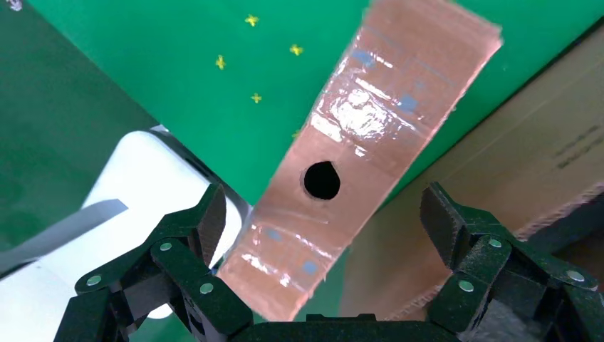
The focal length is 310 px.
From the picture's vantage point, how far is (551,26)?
28.5cm

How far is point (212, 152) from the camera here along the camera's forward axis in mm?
401

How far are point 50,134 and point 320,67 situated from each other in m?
1.176

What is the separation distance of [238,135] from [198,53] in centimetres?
10.4

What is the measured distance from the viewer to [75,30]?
390 millimetres

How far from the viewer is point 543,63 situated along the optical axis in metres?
0.296

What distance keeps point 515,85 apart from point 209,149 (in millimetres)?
351

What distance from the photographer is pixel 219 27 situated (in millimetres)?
345

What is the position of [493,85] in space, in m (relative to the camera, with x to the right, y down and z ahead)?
(0.193, -0.090, 0.313)

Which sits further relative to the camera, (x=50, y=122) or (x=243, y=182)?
(x=50, y=122)

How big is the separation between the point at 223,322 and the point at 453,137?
33.2cm

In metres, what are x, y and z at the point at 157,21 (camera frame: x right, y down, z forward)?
(-0.171, -0.178, 0.360)

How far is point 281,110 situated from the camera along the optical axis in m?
0.361

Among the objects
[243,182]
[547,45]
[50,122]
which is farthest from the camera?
[50,122]

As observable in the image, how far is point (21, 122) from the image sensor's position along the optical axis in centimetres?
110.4

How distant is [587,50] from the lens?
263 mm

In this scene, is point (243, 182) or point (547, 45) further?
point (243, 182)

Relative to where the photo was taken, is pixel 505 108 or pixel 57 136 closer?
pixel 505 108

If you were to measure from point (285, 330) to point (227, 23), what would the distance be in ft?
1.144

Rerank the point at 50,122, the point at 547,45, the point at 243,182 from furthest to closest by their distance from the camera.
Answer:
the point at 50,122
the point at 243,182
the point at 547,45

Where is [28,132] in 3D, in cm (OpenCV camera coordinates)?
(-99.5, -15.0, 111.0)

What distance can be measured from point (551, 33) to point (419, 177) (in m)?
0.182

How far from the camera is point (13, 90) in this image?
105.9 cm
